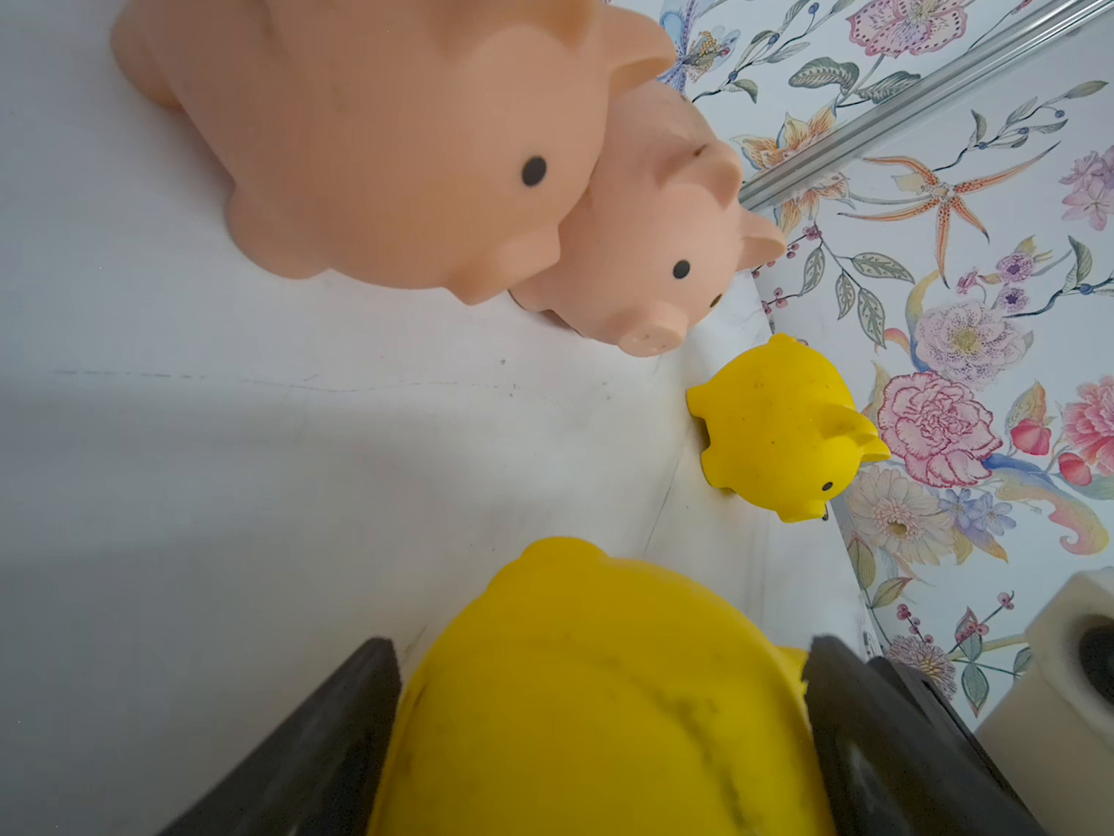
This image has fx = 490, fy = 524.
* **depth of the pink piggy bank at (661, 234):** 18.7 centimeters
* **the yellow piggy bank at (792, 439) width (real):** 10.7 centimeters
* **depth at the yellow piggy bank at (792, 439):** 30.7 centimeters
